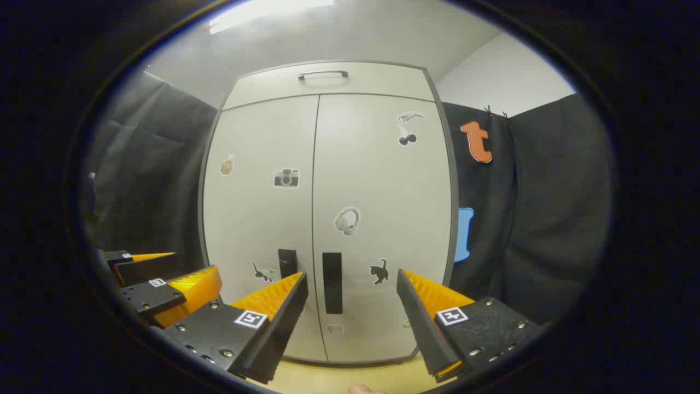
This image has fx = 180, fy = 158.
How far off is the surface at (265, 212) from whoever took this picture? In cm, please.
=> I'd say 25.4 cm.
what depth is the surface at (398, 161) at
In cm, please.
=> Around 26.4 cm.
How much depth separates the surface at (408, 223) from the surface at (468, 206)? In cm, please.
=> by 45.8 cm
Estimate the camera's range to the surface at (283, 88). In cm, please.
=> 26.9 cm.
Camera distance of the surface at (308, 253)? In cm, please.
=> Roughly 25.3 cm from the viewpoint.
